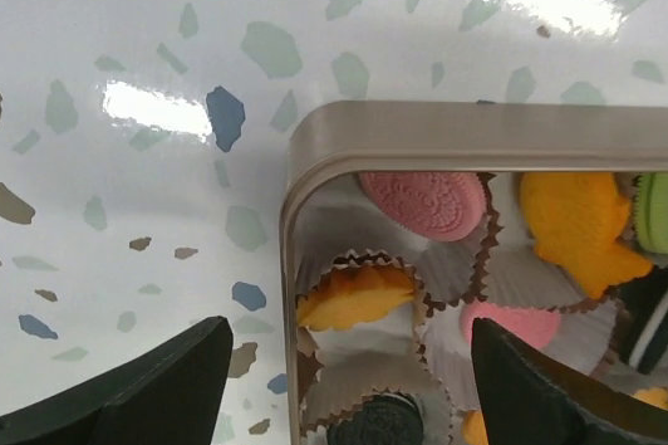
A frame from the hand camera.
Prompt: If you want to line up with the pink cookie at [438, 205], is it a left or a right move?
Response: Right!

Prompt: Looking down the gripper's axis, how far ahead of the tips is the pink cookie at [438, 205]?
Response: Approximately 1.4 inches.

